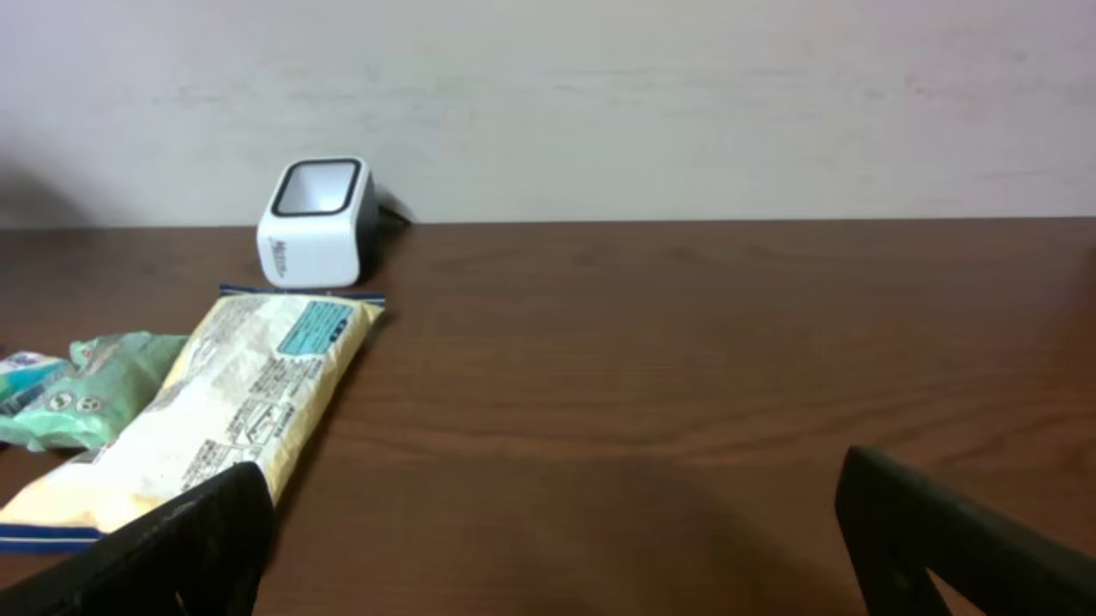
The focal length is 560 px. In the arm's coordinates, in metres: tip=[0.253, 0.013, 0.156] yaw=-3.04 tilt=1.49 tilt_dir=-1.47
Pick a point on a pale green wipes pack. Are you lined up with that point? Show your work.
Pale green wipes pack: pixel (93, 401)
Going straight down, the gripper lands: below the picture
Gap right in the picture ~ -0.275 m
Gap up in the picture ~ 0.193 m
Picture right, in the arm's axes = (cos(yaw), sin(yaw)) = (cos(-3.04), sin(-3.04)) = (-0.995, -0.101)
Picture up, in the arm's axes = (-sin(yaw), cos(yaw)) = (0.101, -0.995)
Move = gap right * picture right + gap up * picture up = -0.275 * (-0.995, -0.101) + 0.193 * (0.101, -0.995) = (0.293, -0.164) m
Goal = tip + move = (0.253, 0.013) + (0.293, -0.164) = (0.546, -0.151) m
Distance to move = sqrt(0.293**2 + (-0.164)**2) = 0.336 m
Lined up (within 0.02 m)? 0.336 >= 0.02, so no
